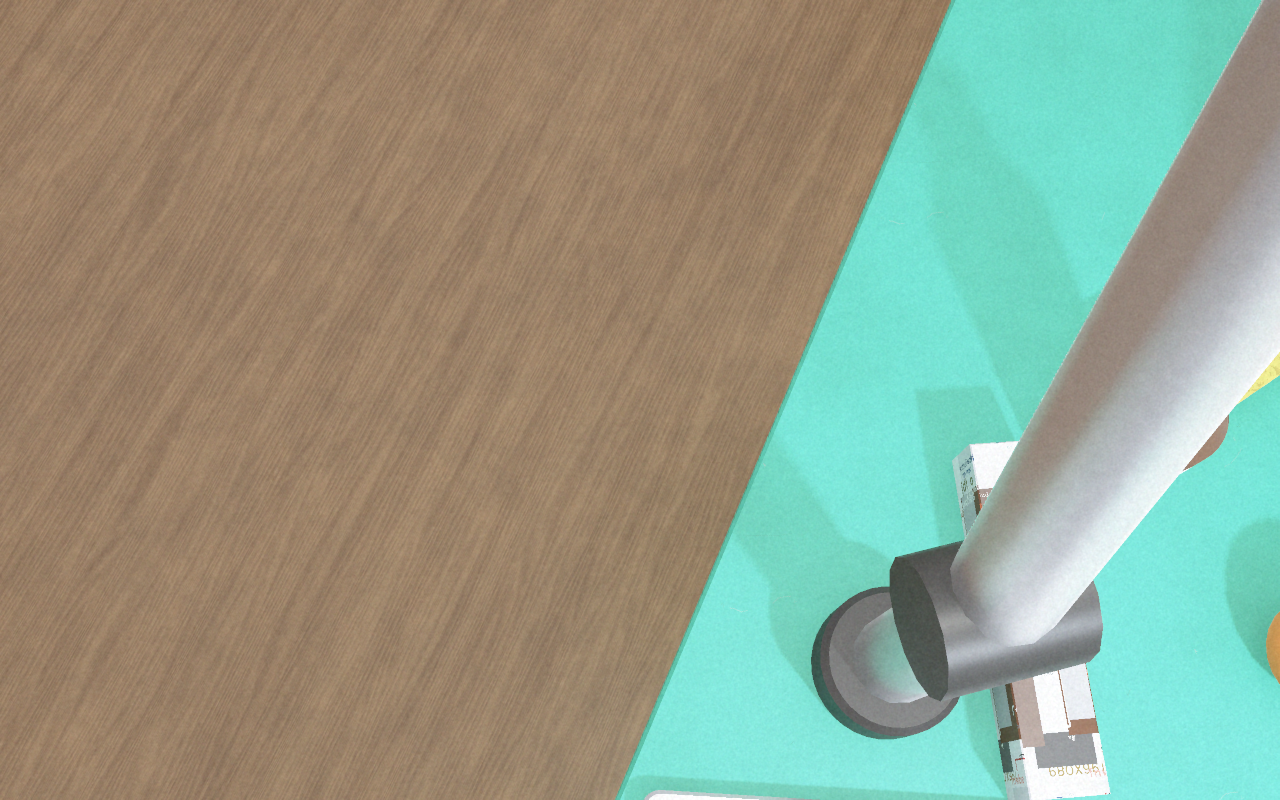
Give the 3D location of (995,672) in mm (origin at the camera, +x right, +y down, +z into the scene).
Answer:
(142, 109, 518)

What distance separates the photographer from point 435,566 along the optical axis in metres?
1.593

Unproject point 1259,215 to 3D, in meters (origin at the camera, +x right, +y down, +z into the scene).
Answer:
(0.135, -0.040, 0.283)

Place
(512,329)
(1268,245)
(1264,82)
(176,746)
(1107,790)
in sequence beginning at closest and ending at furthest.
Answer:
(1264,82) < (1268,245) < (1107,790) < (176,746) < (512,329)

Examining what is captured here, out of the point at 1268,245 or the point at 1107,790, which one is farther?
the point at 1107,790

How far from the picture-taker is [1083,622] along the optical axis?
51.6 cm

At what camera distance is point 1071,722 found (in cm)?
69.0

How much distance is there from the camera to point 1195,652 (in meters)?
0.743

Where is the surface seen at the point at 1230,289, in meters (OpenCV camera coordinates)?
(0.138, -0.026, 0.304)

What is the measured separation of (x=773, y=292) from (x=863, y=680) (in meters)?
1.092

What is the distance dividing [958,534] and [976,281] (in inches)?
6.40

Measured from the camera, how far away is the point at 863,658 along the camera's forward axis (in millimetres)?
672

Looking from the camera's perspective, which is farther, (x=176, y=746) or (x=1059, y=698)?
(x=176, y=746)

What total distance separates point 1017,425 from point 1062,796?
21.7cm

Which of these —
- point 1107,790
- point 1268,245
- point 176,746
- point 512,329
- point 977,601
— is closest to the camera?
point 1268,245

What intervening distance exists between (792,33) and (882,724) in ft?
4.508

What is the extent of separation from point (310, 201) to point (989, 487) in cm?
123.4

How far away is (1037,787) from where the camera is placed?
2.227 ft

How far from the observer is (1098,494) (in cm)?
39.7

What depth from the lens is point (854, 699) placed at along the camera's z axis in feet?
2.260

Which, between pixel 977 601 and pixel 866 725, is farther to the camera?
pixel 866 725

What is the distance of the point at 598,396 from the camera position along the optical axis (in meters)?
1.675

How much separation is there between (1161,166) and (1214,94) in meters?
0.603
